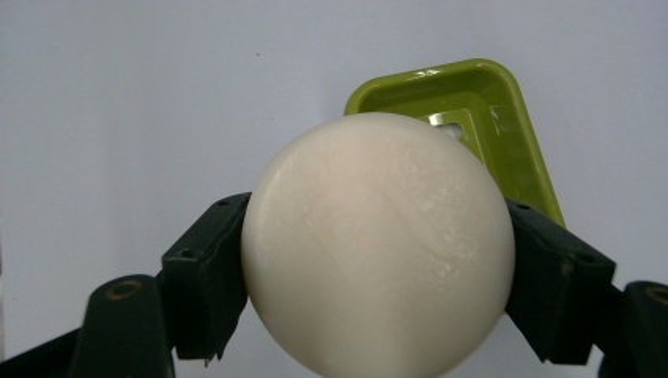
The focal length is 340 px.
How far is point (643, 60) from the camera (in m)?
0.21
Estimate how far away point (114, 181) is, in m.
0.21
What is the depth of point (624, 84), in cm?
21.1
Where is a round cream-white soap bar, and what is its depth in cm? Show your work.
Location: (378, 244)
Endpoints: (243, 245), (512, 245)
Apparent size = 512 − 243 = 269 px
Physical size ≈ 6.1 cm
Distance = focal length × physical size ÷ apparent size = 340 × 6.1 ÷ 269 = 7.7 cm
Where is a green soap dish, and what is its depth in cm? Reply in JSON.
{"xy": [460, 95], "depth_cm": 19.3}
